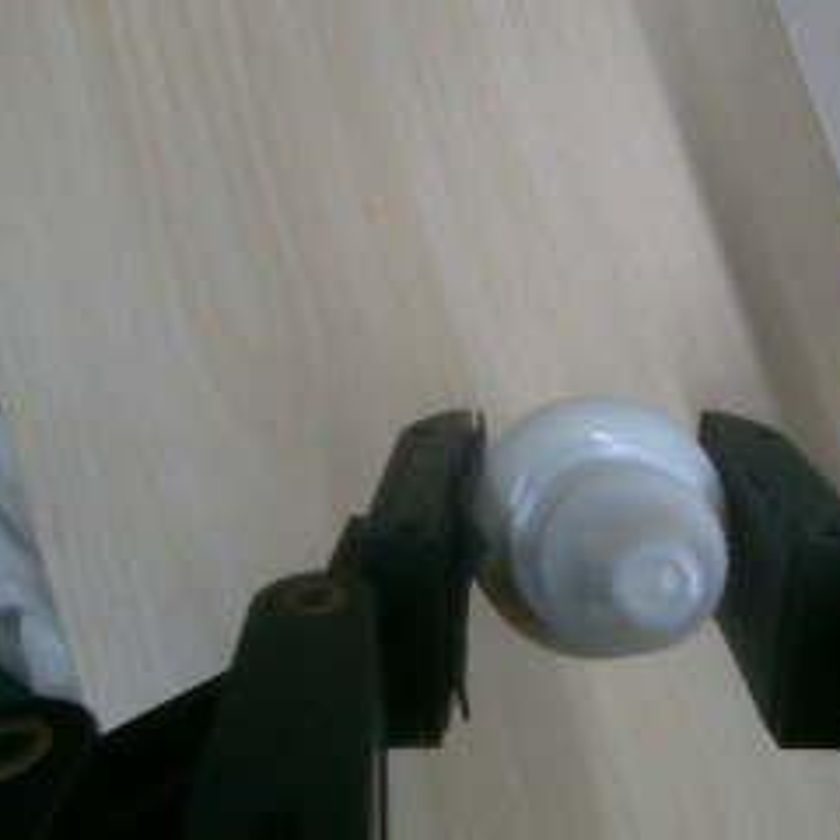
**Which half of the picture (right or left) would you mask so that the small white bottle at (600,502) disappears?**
right

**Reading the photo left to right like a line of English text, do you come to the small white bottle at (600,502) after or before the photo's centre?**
after

